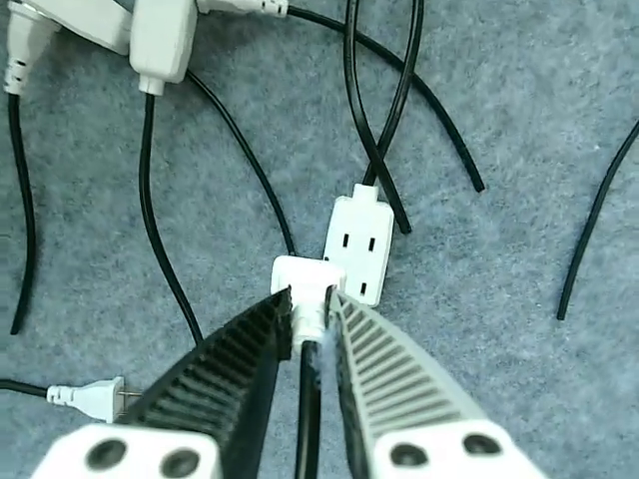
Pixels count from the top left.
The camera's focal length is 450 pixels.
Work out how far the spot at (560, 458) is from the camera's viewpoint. ~24.1cm
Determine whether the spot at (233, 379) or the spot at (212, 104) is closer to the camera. The spot at (233, 379)
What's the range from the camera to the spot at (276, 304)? ~12.8cm
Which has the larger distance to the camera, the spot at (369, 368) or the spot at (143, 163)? The spot at (143, 163)
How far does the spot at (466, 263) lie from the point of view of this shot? ~22.5cm
